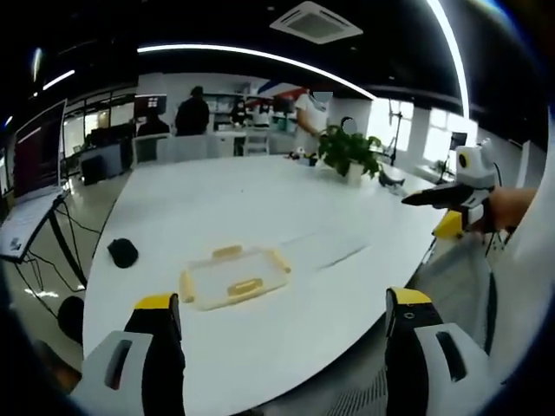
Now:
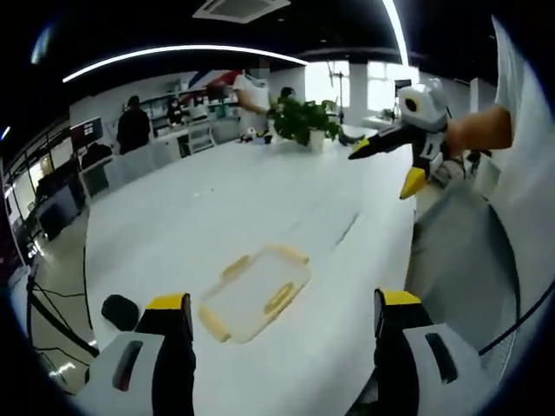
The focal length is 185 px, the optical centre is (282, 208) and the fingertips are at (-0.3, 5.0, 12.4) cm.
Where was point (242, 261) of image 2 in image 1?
[234, 249]
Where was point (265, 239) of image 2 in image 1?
[266, 241]
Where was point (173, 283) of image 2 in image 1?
[174, 248]
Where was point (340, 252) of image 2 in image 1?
[324, 274]
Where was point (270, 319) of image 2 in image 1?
[232, 302]
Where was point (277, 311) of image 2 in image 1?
[240, 298]
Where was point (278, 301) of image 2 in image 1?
[243, 289]
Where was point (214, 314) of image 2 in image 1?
[191, 279]
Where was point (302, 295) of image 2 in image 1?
[270, 295]
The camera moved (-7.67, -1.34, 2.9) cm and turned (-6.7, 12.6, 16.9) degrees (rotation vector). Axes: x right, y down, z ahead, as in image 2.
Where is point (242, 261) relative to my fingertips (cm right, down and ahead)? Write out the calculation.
Same point in image 1: (234, 249)
Lens distortion: small
Corrected for the turn = (234, 249) rotated by (6.7, -12.6, -16.9) degrees = (202, 248)
Parallax in x = 202 − 242 = -40 px
Pixels from centre = 202 − 282 = -80 px
Depth = (focal length × move right − pixels from centre × move ahead) ÷ parallax = (185 × (-7.67) − (-80) × 2.9) ÷ (-40) = (-1418.95 − (-232)) ÷ (-40) = -1186.95 ÷ (-40) = 29.7 cm
Right of the camera ≈ -6.7 cm
Down from the camera ≈ 8.9 cm
Offset = (right, down, depth) − fingertips = (-6.7, 8.9, 29.7) − (-0.3, 5.0, 12.4) = (-6.4, 3.9, 17.3) cm
Would the fingertips close on that exact spot? no
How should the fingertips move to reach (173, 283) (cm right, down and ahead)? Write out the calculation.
Same point in image 1: (174, 248)
Lens distortion: too large to triangulate
Depth by eye ≈ 27.4 cm
Right of the camera ≈ -20.0 cm
Down from the camera ≈ 13.8 cm
Offset = (right, down, depth) − fingertips = (-20.0, 13.8, 27.4) − (-0.3, 5.0, 12.4) = (-19.7, 8.8, 15.0) cm
Would the fingertips close on that exact spot? no
